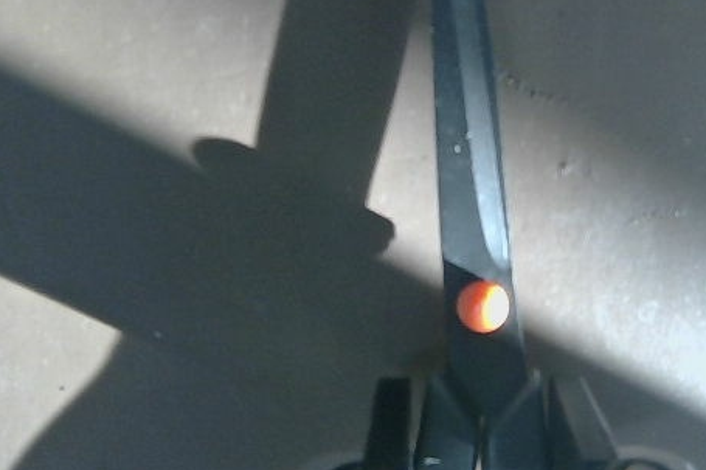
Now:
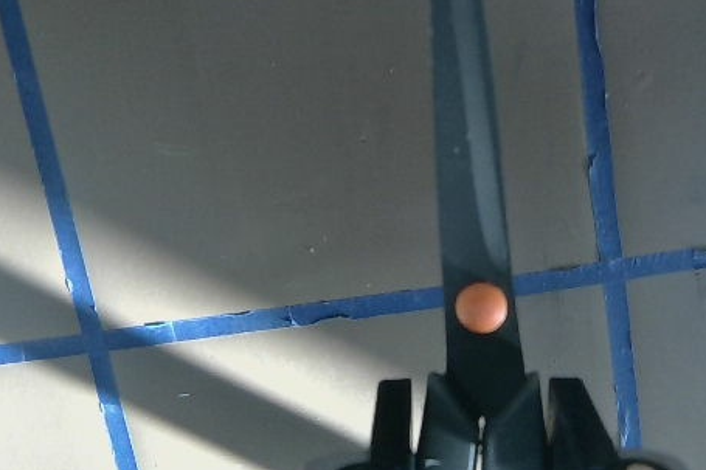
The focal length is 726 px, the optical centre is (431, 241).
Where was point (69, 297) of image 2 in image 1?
out of view
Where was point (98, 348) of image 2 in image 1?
out of view
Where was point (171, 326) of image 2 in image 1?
out of view
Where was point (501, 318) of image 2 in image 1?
moved
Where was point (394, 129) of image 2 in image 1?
out of view
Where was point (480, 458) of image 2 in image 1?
moved
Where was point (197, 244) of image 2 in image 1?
out of view
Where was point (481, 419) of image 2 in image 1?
moved
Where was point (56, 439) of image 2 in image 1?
out of view
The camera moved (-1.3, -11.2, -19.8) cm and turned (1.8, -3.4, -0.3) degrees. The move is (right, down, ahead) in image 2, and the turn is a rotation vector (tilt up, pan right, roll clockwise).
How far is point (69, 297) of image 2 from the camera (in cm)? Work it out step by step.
Same point in image 1: out of view, so can't triangulate
Depth: about 32.7 cm
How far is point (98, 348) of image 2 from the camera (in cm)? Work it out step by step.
Same point in image 1: out of view, so can't triangulate
Depth: about 33.2 cm
